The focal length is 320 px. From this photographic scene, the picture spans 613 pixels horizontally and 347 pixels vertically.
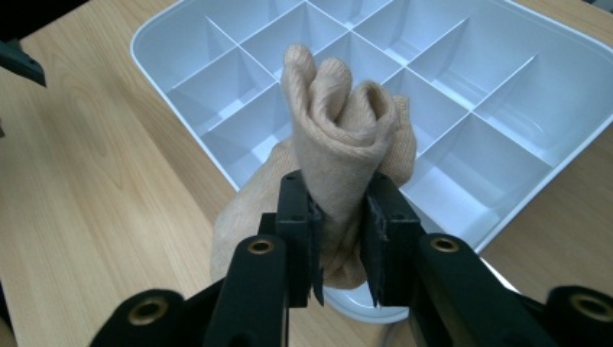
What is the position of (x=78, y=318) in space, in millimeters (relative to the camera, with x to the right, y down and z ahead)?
(-184, 118, 252)

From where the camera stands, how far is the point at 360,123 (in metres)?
0.08

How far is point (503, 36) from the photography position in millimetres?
250

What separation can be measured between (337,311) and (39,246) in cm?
27.6

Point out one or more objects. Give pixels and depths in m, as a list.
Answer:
- rolled beige sock (344, 149): 0.073 m

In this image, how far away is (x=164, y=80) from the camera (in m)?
0.29

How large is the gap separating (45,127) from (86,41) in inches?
5.48

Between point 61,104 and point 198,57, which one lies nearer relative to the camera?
point 198,57

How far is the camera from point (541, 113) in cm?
25.7

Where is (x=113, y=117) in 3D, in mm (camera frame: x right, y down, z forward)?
(-213, -61, 345)

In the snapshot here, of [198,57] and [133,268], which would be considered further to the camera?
[198,57]

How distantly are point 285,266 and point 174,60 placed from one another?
29.9 cm

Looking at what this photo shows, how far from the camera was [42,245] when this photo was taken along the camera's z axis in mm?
287

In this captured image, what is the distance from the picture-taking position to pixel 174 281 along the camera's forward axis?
0.26 meters

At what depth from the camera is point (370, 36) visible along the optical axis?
0.30m

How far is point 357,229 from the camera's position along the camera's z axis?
93mm

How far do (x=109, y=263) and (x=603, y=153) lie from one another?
416mm

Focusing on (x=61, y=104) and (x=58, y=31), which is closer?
(x=61, y=104)
